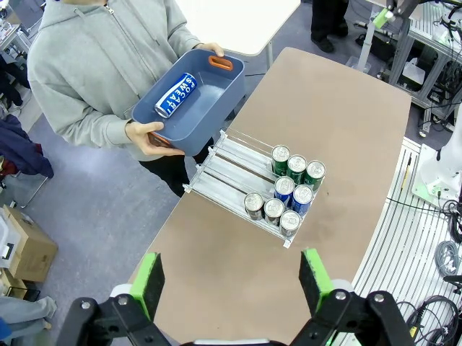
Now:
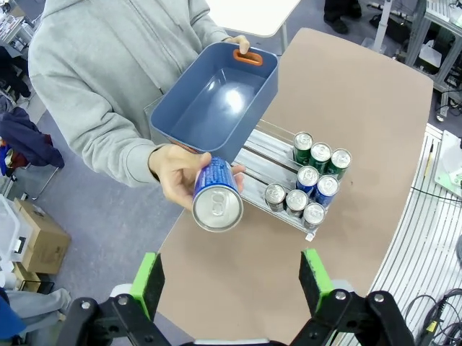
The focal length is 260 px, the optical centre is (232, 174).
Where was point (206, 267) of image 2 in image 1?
[189, 272]
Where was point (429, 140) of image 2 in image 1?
[407, 154]
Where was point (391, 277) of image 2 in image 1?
[369, 285]
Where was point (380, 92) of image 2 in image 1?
[357, 108]
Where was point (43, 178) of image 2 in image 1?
[32, 187]
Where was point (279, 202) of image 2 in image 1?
[257, 210]
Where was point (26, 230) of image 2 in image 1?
[14, 237]
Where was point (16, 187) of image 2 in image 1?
[5, 194]
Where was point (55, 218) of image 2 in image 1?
[43, 227]
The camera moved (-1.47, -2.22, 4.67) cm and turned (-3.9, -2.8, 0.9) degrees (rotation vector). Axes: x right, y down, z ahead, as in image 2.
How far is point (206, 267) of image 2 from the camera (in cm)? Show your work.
In image 1: (189, 272)
Lens distortion: too large to triangulate
Depth by eye ≈ 71.6 cm
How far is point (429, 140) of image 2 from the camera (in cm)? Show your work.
In image 1: (407, 154)
Lens distortion: too large to triangulate
Depth by eye ≈ 82.6 cm
